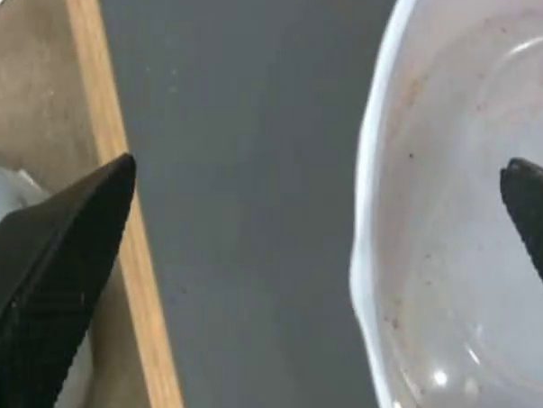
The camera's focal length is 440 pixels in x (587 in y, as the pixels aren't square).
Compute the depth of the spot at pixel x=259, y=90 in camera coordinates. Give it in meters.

0.23 m

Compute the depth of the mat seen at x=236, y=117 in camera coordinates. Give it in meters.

0.23 m

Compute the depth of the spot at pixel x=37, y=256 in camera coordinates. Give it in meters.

0.09 m

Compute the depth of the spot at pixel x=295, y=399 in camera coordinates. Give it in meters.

0.23 m

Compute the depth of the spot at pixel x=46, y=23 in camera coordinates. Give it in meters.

1.01 m

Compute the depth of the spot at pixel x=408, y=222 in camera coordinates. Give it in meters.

0.23 m

